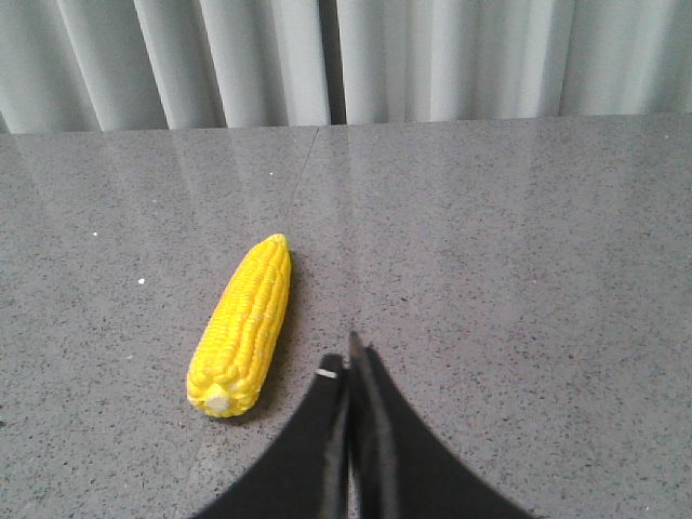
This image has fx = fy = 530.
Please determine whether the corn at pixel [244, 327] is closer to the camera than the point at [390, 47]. Yep.
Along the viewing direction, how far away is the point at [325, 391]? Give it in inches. Approximately 4 inches.
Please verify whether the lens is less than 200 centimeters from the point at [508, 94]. Yep.
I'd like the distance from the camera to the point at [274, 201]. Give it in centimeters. Approximately 57 centimeters.
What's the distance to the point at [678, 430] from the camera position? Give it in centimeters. Approximately 31 centimeters.
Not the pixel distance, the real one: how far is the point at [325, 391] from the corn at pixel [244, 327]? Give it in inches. Approximately 10 inches.
